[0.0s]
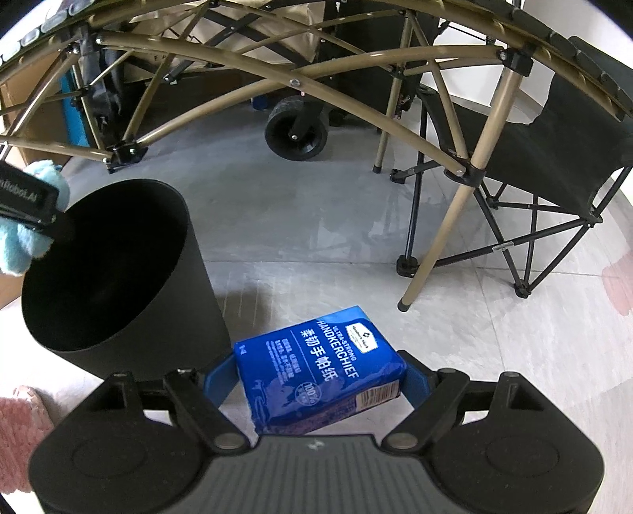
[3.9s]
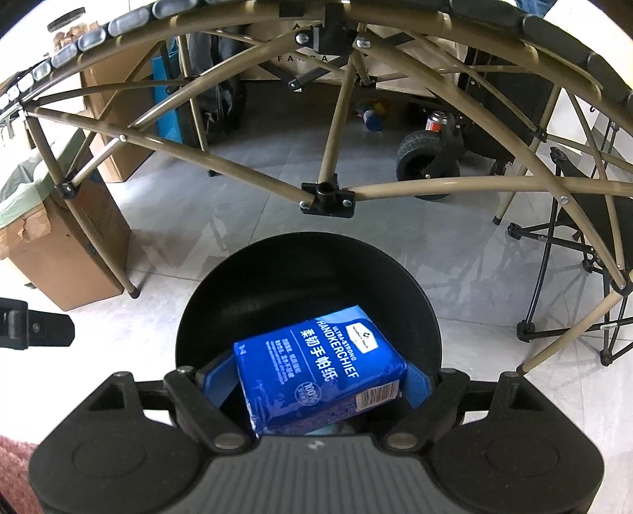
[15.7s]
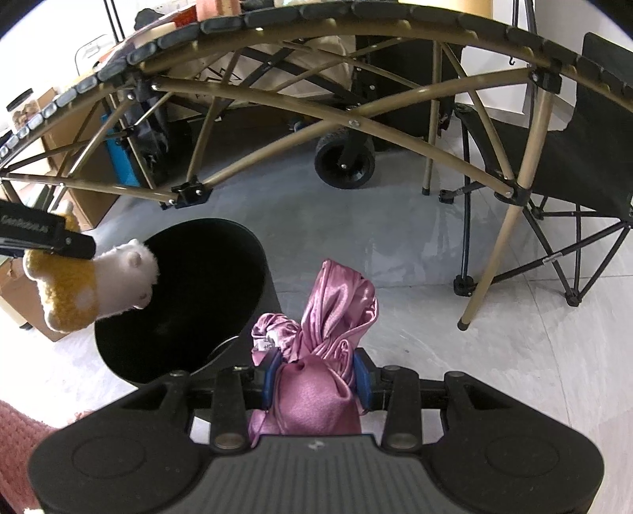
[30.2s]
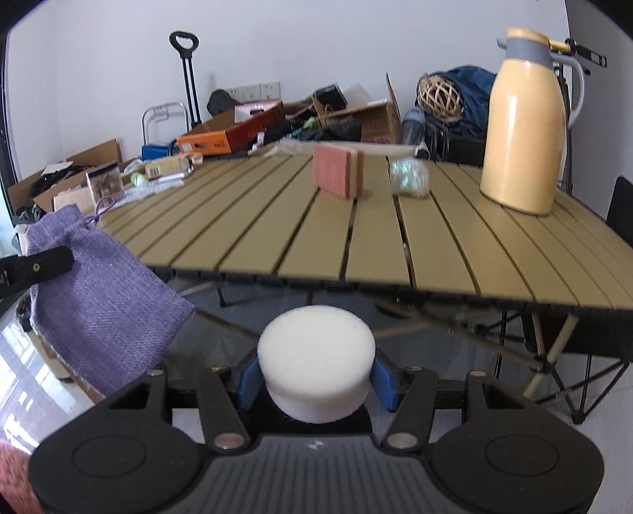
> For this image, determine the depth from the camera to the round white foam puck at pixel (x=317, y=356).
around 12 centimetres
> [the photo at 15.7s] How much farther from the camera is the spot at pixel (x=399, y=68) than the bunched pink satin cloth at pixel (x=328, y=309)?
around 42 centimetres
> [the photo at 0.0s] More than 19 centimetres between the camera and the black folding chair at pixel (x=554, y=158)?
yes
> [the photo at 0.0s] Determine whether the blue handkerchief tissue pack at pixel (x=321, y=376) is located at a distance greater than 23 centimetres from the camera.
no
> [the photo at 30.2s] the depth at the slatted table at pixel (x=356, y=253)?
around 28 centimetres
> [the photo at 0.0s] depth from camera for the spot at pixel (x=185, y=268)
around 23 centimetres
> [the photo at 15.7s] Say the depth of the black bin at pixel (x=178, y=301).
around 41 centimetres
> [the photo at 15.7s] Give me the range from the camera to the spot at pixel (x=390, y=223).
around 70 centimetres
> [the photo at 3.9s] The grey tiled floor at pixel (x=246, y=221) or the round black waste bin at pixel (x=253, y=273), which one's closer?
the round black waste bin
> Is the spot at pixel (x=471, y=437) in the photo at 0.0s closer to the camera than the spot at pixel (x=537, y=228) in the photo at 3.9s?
yes
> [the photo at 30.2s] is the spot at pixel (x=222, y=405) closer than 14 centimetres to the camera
yes
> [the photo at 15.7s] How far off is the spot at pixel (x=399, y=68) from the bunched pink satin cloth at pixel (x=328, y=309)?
around 73 centimetres
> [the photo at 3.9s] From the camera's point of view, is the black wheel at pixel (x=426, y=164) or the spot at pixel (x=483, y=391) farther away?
the black wheel at pixel (x=426, y=164)
